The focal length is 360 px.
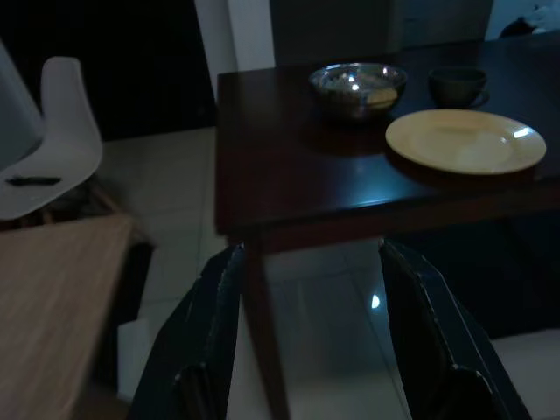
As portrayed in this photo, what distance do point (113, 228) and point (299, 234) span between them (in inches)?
8.73

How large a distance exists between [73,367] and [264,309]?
29.7cm

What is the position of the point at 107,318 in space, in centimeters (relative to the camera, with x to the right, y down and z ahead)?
(-15.8, 10.0, 31.9)

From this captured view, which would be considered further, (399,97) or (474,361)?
(399,97)

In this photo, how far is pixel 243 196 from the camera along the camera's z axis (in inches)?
18.86

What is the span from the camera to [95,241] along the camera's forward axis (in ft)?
1.307

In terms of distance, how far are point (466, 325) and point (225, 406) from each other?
0.177ft

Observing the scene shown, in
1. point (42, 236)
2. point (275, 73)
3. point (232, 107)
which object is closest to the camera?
point (42, 236)

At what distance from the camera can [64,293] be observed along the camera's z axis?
13.44 inches

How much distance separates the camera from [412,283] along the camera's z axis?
3.29 inches

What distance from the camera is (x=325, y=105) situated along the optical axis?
0.592 metres

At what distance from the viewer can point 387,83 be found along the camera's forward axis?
0.618m

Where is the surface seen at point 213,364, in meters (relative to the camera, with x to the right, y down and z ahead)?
(-0.014, 0.030, 0.069)

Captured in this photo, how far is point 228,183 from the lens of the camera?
1.657 ft

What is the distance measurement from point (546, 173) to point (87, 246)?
1.822 ft

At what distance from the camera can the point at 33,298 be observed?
340 mm

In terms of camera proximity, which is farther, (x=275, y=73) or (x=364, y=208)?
(x=275, y=73)

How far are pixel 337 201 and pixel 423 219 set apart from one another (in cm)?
11.5

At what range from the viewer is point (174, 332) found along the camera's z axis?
72mm

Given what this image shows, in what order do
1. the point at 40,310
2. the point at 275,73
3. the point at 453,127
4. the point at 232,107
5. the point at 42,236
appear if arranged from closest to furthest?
the point at 40,310, the point at 42,236, the point at 453,127, the point at 232,107, the point at 275,73

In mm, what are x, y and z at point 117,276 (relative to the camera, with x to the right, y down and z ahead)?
(-167, 70, 358)

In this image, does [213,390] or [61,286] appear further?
[61,286]
